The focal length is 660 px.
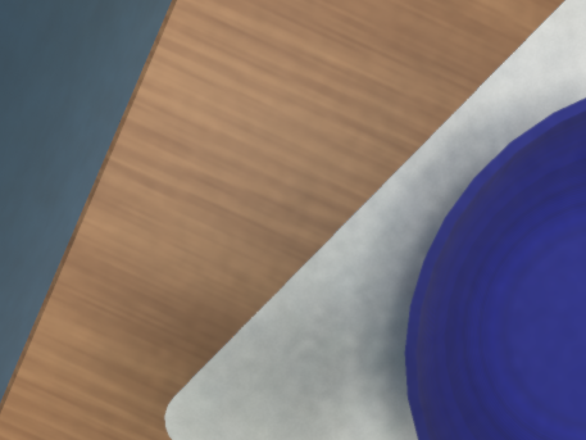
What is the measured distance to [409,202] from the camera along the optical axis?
8.65 inches

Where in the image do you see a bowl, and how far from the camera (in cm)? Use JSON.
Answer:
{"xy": [575, 329], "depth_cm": 21.9}

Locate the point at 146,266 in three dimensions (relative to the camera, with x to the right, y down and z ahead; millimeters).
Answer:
(-49, 15, 217)

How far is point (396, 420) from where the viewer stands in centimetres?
22.1

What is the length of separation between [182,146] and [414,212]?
7.9 centimetres

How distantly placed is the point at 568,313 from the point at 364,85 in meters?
0.10

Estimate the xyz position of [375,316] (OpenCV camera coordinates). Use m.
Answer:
(0.027, 0.032, 0.220)

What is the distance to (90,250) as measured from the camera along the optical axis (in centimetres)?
21.6

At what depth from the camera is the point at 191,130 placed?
0.711 feet

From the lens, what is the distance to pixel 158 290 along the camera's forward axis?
0.22 metres

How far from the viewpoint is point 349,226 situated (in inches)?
8.62

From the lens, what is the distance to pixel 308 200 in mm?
219

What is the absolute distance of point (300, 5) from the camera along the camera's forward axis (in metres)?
0.22
